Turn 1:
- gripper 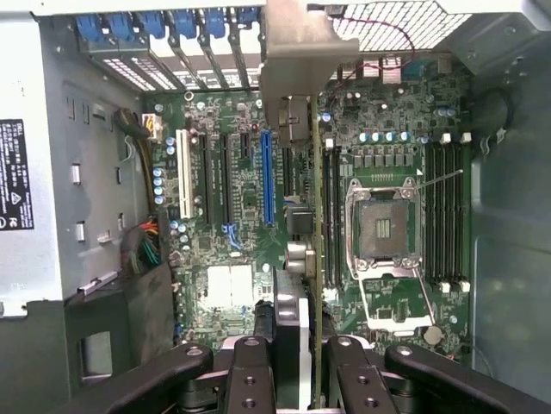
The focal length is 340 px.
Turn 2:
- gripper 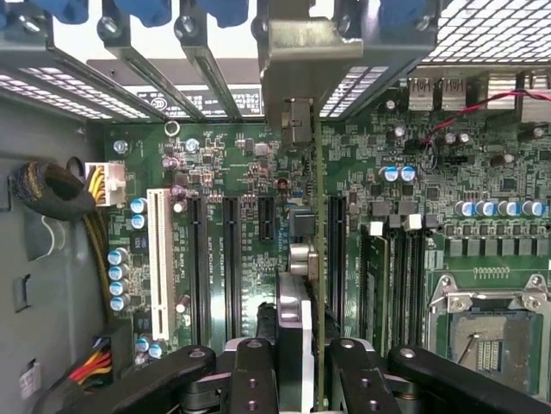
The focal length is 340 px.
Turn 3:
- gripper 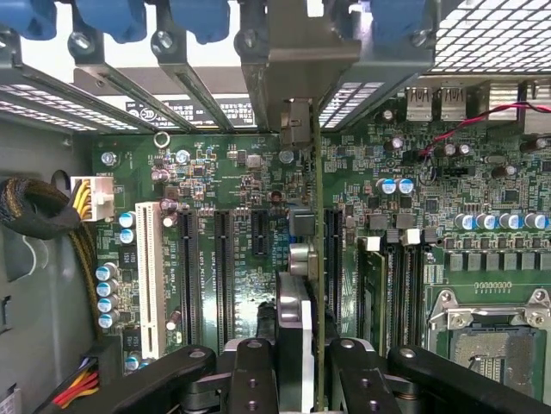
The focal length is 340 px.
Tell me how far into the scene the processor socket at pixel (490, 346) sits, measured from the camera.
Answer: It's 0.197 metres away.
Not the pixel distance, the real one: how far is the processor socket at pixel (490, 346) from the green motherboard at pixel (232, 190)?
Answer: ~0.176 metres
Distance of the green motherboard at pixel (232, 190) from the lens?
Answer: It's about 0.191 metres away.
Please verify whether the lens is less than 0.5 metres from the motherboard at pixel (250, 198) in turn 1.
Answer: Yep.
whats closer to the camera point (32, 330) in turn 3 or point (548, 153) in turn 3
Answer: Point (32, 330) in turn 3 is nearer the lens.
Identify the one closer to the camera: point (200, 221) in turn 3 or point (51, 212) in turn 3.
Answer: Point (51, 212) in turn 3 is in front.
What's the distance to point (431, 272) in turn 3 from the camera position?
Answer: The depth is 0.195 metres.
